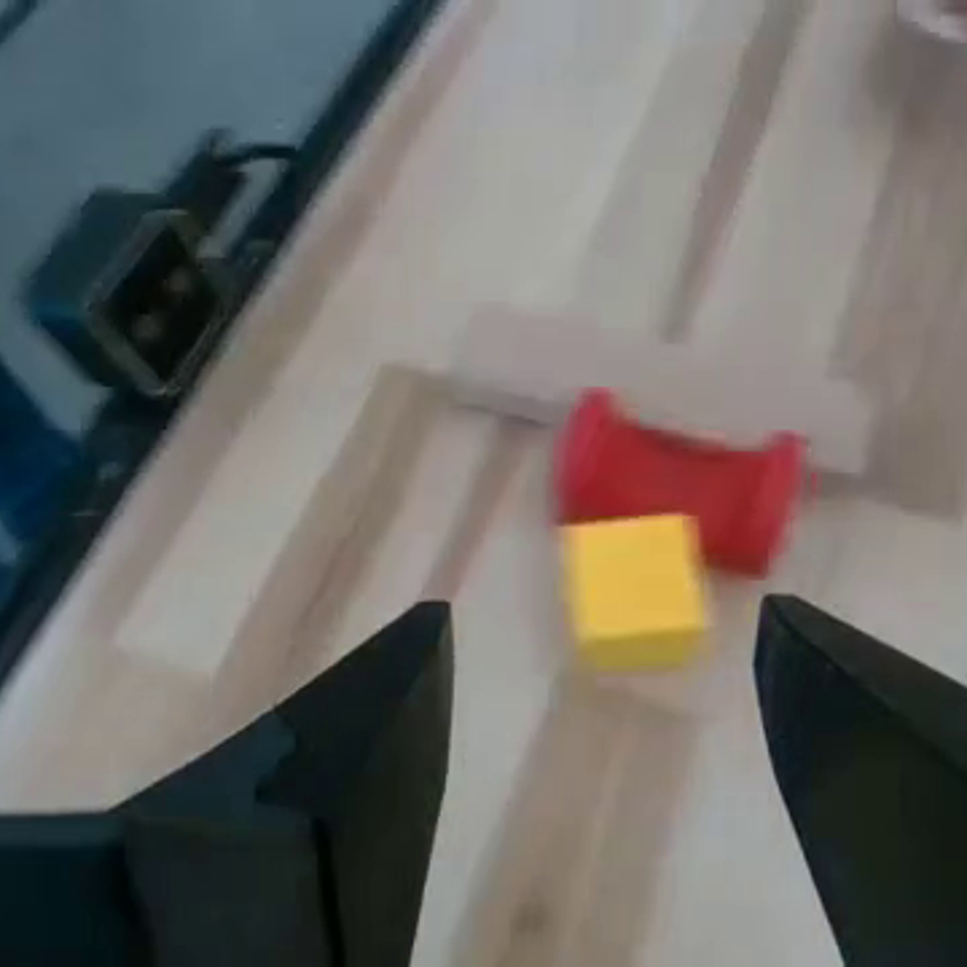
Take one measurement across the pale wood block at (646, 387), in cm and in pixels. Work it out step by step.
Real size ≈ 12.2 cm
Edge pixels: (457, 353), (869, 429)
Size in pixels = √((869 − 457)² + (429 − 353)²) = 419 px
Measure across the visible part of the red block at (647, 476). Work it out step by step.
Real size ≈ 6.1 cm
Edge pixels: (556, 456), (791, 509)
Size in pixels = √((791 − 556)² + (509 − 456)²) = 241 px
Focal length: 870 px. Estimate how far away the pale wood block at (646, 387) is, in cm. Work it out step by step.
Depth = focal length × real size / size in pixels = 870 × 12.2 / 419 = 25.3 cm
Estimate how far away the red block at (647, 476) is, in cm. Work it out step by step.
Depth = focal length × real size / size in pixels = 870 × 6.1 / 241 = 22.0 cm
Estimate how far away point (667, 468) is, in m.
0.235
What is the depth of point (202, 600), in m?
0.246
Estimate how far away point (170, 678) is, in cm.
23.6
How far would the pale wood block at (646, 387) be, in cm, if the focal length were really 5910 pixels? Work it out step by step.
Depth = focal length × real size / size in pixels = 5910 × 12.2 / 419 = 172.1 cm
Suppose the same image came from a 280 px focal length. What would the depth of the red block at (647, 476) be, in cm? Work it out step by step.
Depth = focal length × real size / size in pixels = 280 × 6.1 / 241 = 7.1 cm
